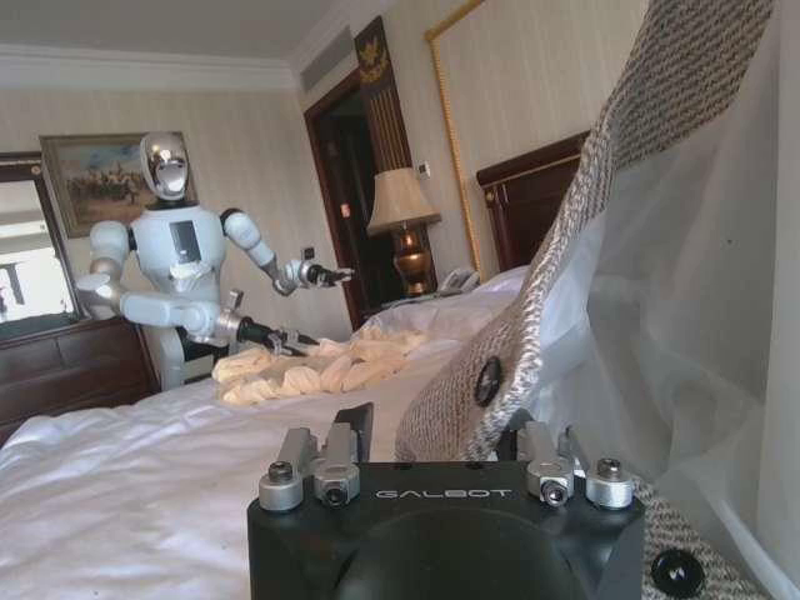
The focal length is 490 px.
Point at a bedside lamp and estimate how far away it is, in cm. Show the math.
Location: (404, 213)
Opposite edges: (398, 270), (410, 169)
Size in pixels = sqrt((410 - 398)^2 + (270 - 169)^2) = 102 px
Real size: about 57.0 cm
Distance = focal length * real size / size in pixels = 490 * 57.0 / 102 = 273.8 cm
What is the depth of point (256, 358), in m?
1.457
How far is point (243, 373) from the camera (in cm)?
140.3
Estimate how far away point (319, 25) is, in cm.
337.6
